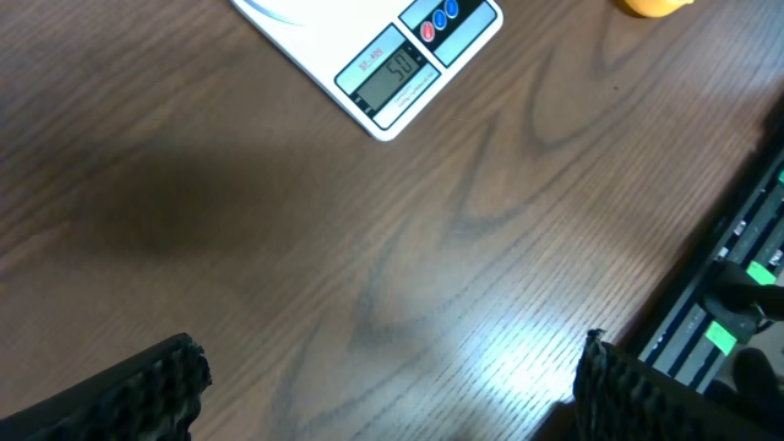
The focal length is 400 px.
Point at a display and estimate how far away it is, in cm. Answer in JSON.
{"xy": [398, 69], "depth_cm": 30.7}
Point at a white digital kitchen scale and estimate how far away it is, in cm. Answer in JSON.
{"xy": [382, 49], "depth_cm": 30.6}
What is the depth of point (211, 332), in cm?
28.6
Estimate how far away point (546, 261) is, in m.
0.33
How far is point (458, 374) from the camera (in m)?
0.30
